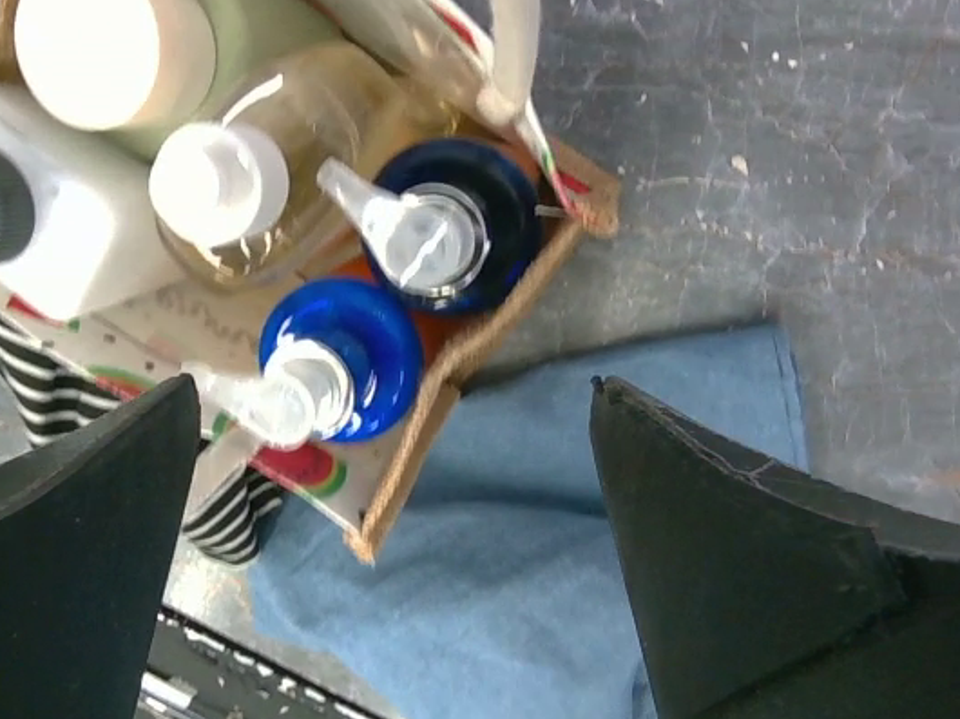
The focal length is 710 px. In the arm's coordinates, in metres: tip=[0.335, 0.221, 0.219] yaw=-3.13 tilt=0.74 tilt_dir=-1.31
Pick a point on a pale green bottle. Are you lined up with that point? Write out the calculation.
Pale green bottle: pixel (165, 38)
Going straight down, the gripper lands at: (446, 331)
Gap right in the image ≈ -0.077 m
Gap up in the image ≈ 0.086 m
Image right, in the arm's axes = (cos(yaw), sin(yaw)) = (cos(-3.13), sin(-3.13)) = (-1.000, -0.012)
Image up, in the arm's axes = (-sin(yaw), cos(yaw)) = (0.012, -1.000)
Move = gap right * image right + gap up * image up = -0.077 * (-1.000, -0.012) + 0.086 * (0.012, -1.000) = (0.078, -0.085) m
New position = tip + move = (0.335, 0.221) + (0.078, -0.085) = (0.413, 0.136) m
Length of the move = sqrt(0.078^2 + (-0.085)^2) = 0.115 m
Lined up (within 0.02 m)? 0.115 >= 0.02, so no
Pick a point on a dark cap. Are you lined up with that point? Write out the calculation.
Dark cap: pixel (20, 210)
Going straight down, the gripper lands at: (446, 331)
Gap right in the image ≈ -0.116 m
Gap up in the image ≈ 0.038 m
Image right, in the arm's axes = (cos(yaw), sin(yaw)) = (cos(-3.13), sin(-3.13)) = (-1.000, -0.012)
Image up, in the arm's axes = (-sin(yaw), cos(yaw)) = (0.012, -1.000)
Move = gap right * image right + gap up * image up = -0.116 * (-1.000, -0.012) + 0.038 * (0.012, -1.000) = (0.116, -0.037) m
New position = tip + move = (0.335, 0.221) + (0.116, -0.037) = (0.451, 0.184) m
Length of the move = sqrt(0.116^2 + (-0.037)^2) = 0.122 m
Lined up (within 0.02 m)? 0.122 >= 0.02, so no
